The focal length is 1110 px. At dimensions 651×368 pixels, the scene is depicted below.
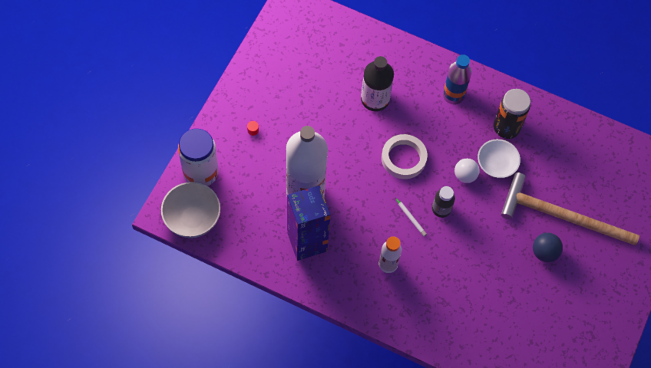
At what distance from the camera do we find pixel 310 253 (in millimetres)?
2479

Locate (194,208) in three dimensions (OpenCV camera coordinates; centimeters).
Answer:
(-29.8, 5.7, 253.6)

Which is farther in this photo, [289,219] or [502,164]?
[502,164]

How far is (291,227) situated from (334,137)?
307mm

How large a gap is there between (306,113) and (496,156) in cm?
45.9

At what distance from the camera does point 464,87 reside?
8.547ft

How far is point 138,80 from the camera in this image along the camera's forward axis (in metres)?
3.734

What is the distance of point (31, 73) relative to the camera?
12.252ft

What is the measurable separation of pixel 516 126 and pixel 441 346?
545 millimetres

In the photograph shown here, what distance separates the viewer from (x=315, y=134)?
2.324 m

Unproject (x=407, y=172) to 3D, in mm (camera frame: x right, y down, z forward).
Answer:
(189, -26, 2566)

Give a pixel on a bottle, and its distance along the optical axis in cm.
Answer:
[390,254], 239.8 cm

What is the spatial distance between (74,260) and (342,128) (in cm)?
122.6

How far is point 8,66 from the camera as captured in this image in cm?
374.3

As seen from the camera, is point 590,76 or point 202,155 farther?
point 590,76

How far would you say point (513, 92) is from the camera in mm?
2534

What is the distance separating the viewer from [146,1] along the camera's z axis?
12.680ft

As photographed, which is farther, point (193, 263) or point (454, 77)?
point (193, 263)

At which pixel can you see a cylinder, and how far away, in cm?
(252, 128), 260.2 cm
